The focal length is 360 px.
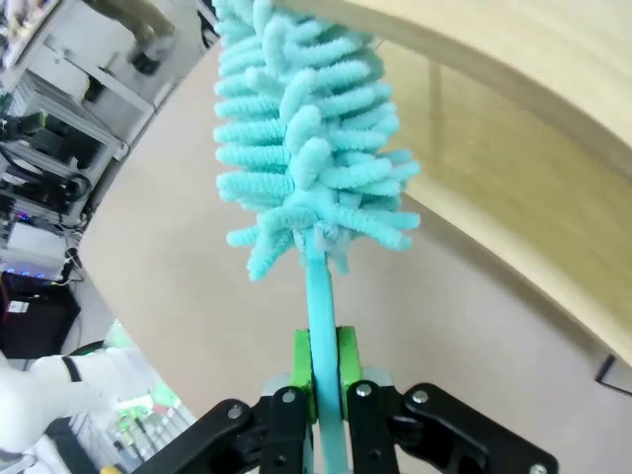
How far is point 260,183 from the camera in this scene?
0.393 feet

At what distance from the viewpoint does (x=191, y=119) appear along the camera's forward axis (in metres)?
0.483

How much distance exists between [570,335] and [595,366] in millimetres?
50

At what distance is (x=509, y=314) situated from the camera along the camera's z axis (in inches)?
13.41

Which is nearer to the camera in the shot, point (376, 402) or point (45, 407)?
point (376, 402)

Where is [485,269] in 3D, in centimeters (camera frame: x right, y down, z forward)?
(19.1, 2.3, 36.0)

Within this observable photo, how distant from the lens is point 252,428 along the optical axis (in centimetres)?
9.2

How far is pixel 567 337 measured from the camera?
304mm

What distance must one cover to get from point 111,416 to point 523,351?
0.662 m

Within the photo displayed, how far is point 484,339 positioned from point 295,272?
218 millimetres

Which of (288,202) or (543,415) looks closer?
(288,202)

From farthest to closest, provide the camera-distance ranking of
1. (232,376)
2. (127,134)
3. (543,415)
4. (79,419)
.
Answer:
(127,134) → (79,419) → (232,376) → (543,415)

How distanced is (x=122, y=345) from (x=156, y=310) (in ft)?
0.698

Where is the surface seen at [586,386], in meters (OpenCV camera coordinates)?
(0.294, 0.147, 0.281)

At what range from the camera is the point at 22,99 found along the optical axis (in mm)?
1109

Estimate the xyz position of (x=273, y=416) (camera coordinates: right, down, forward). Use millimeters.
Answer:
(-10, 47, 93)

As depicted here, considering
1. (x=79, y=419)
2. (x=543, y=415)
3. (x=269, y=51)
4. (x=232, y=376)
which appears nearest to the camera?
(x=269, y=51)

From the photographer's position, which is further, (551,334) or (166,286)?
(166,286)

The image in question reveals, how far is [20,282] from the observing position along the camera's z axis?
4.228 ft

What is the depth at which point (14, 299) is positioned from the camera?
118.6 cm

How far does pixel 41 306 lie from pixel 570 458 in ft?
6.019

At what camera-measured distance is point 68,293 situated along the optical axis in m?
1.528

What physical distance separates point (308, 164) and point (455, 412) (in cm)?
8.4
